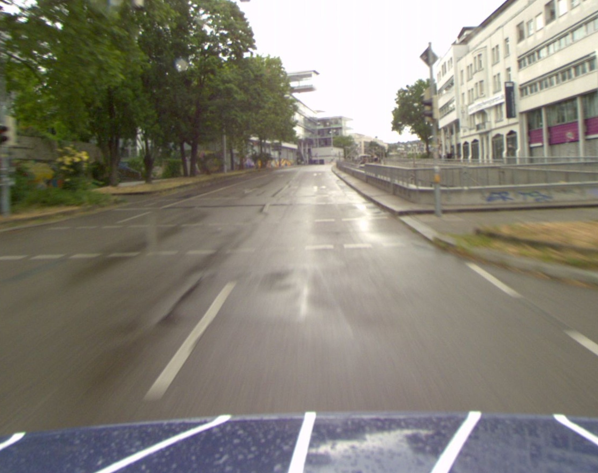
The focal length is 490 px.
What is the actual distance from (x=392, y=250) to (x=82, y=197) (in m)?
13.5

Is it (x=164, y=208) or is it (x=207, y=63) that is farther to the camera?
(x=207, y=63)

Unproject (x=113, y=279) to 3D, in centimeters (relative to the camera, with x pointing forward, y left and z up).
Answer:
(762, 280, -61)

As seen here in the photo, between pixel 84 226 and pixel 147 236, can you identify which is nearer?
pixel 147 236

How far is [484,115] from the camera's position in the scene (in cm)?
6187

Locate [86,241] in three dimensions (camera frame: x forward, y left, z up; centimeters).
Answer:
(1168, 496, -5)

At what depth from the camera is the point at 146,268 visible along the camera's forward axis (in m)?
8.43

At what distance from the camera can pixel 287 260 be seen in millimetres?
8419

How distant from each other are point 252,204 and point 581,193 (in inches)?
455

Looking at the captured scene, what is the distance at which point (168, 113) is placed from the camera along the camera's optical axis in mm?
31661

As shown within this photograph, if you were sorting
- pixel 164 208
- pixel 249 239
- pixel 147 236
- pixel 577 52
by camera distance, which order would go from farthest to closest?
pixel 577 52, pixel 164 208, pixel 147 236, pixel 249 239

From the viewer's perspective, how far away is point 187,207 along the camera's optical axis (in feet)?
63.0

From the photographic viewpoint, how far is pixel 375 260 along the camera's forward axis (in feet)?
27.2

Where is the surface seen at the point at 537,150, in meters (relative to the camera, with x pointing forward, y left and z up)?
(49.79, -25.23, 9.13)

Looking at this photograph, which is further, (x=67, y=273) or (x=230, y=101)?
(x=230, y=101)

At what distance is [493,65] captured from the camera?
5670cm

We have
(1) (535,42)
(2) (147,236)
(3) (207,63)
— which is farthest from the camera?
(1) (535,42)

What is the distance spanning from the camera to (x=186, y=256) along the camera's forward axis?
9.22 metres

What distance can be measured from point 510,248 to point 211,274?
4544 mm

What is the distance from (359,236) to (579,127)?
130 feet

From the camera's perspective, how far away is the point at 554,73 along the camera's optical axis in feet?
140

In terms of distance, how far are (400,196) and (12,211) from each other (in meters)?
13.0

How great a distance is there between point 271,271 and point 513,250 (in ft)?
12.0
